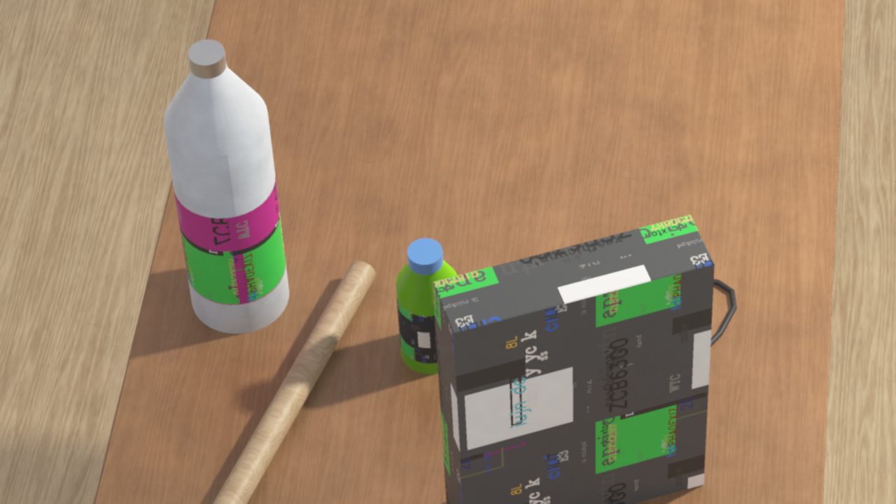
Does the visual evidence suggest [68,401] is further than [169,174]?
No

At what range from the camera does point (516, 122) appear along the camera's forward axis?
2.789 meters

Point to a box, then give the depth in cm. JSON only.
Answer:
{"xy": [578, 371], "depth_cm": 233.4}

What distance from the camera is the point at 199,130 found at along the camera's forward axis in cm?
244.9

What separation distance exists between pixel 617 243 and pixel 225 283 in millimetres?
428

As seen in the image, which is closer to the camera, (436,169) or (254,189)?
(254,189)

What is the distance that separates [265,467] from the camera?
2516 millimetres

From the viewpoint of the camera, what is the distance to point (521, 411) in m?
2.350

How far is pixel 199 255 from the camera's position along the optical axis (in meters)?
2.564

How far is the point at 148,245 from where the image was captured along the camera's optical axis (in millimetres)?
3968

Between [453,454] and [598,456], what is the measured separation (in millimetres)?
122

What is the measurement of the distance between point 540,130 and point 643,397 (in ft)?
1.518

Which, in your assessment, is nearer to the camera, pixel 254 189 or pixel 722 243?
pixel 254 189

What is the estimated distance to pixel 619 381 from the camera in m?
2.360

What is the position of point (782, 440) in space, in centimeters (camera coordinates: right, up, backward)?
(28.7, -16.2, -253.2)

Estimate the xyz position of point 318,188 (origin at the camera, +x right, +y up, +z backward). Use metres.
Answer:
(-0.120, 0.059, -2.742)

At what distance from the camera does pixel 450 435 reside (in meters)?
2.390

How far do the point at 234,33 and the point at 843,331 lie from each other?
123.1cm
